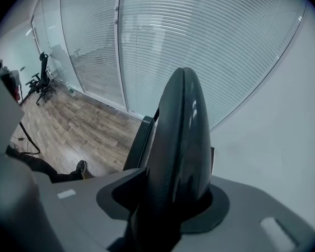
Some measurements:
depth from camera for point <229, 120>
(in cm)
68.1 cm
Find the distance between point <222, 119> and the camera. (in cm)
70.2 cm
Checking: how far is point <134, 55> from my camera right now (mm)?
594 mm
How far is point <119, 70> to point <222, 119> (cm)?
114.2 cm
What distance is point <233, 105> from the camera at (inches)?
21.4 in
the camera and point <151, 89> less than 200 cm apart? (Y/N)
Y
